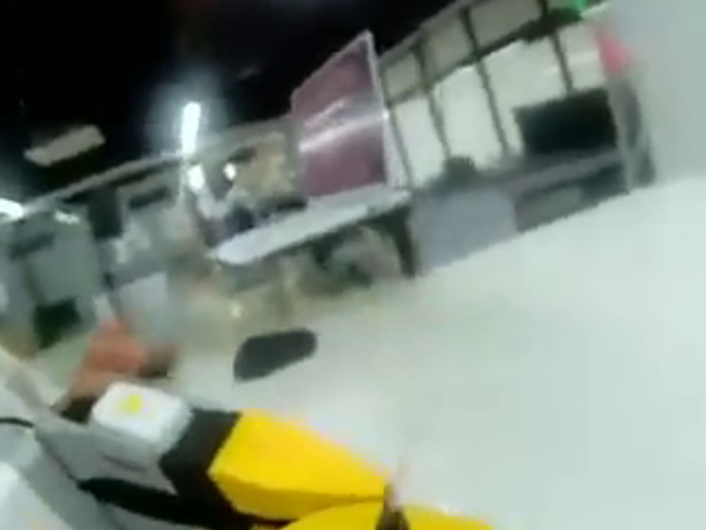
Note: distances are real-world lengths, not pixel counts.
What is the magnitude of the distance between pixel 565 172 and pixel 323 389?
7.688ft

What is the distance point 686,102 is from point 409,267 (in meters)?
2.492

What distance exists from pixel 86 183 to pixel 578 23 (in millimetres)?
4869

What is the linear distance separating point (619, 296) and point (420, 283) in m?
0.341

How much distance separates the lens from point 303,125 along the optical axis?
920mm

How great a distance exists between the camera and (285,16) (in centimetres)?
70.7

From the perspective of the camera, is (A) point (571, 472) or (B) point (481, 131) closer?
(A) point (571, 472)

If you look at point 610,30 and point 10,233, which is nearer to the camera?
point 610,30

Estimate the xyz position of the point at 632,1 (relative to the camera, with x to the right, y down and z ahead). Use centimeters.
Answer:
(166.0, -163.6, 221.7)

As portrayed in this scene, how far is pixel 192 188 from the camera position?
520.2 centimetres

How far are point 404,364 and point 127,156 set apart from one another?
506.9 cm

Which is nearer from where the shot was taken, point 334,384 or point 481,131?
point 334,384

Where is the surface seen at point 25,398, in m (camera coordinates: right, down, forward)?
(-0.564, 0.218, 0.657)

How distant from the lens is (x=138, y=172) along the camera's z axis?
4828mm

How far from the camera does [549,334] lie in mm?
399

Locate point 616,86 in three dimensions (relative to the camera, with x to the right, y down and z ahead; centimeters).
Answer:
(160.5, -112.4, 248.5)

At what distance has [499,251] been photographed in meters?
0.786

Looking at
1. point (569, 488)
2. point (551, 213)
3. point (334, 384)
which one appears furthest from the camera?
point (551, 213)

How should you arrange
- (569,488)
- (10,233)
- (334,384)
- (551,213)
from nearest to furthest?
(569,488) < (334,384) < (551,213) < (10,233)

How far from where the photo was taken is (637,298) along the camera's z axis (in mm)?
405

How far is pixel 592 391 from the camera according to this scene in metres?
0.288

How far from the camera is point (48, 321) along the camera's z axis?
4099 millimetres

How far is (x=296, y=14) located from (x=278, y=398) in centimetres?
58.8
